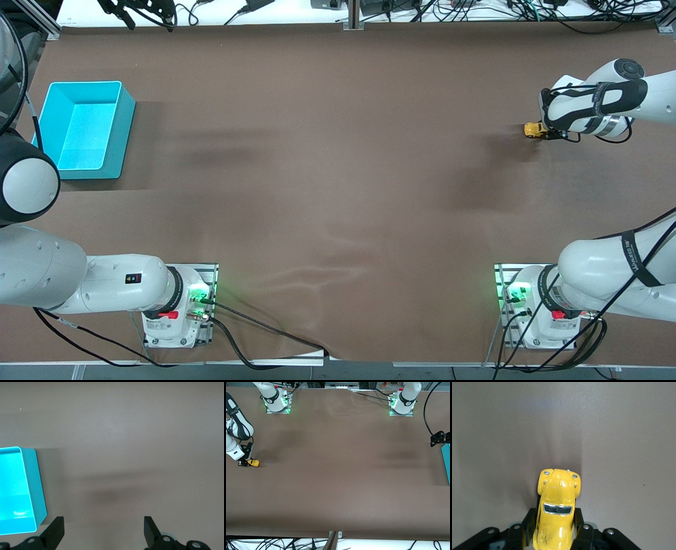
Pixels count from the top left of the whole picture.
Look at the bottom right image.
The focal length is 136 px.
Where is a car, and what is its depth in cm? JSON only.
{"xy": [556, 511], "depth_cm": 13.2}
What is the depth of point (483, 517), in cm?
15.8
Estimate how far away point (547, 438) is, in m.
0.15
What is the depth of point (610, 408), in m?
0.16
